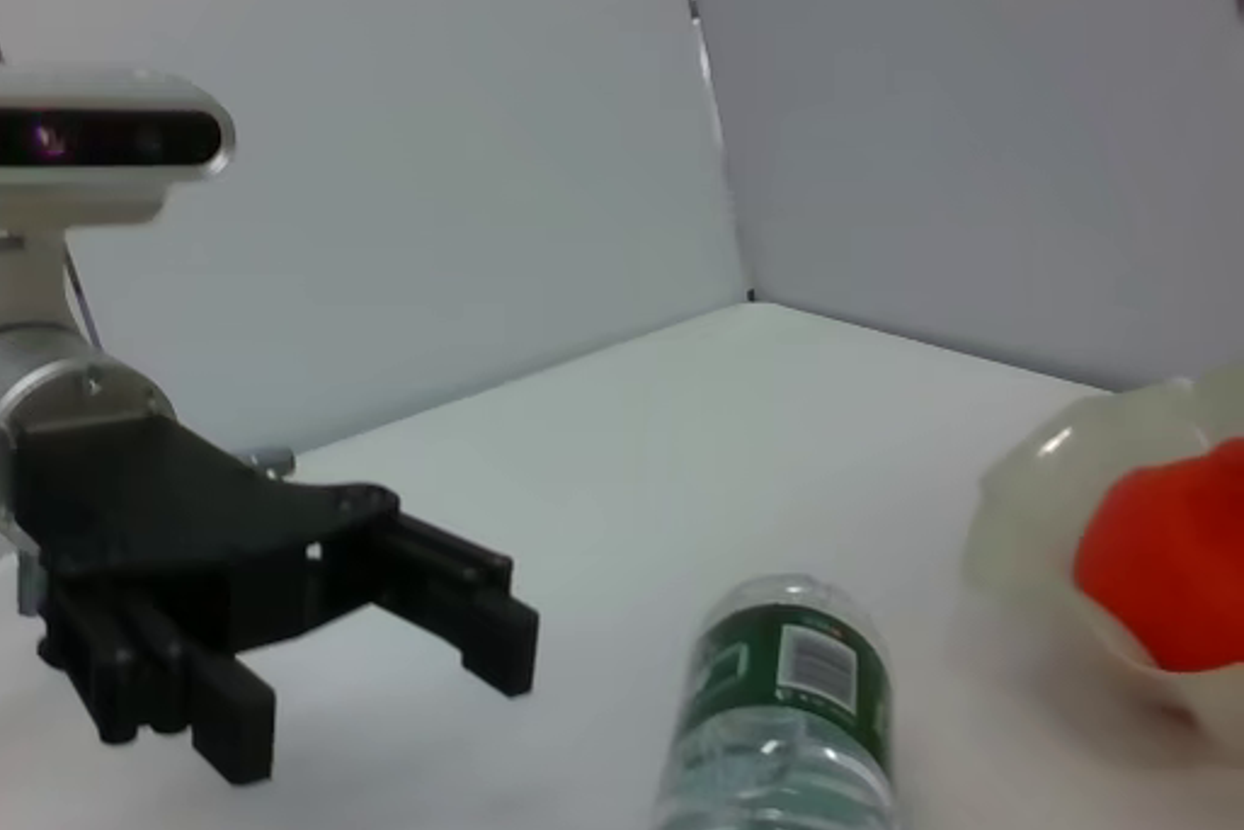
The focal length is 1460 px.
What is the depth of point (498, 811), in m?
0.468
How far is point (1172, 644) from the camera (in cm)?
41.4
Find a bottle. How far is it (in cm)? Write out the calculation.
Pixel: (786, 758)
Endpoints: (670, 751), (891, 751)
Size in pixels = 891 - 670 = 221 px
Physical size ≈ 5.6 cm
Depth = focal length * physical size / size in pixels = 1460 * 5.6 / 221 = 37.0 cm
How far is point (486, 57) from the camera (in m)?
0.873
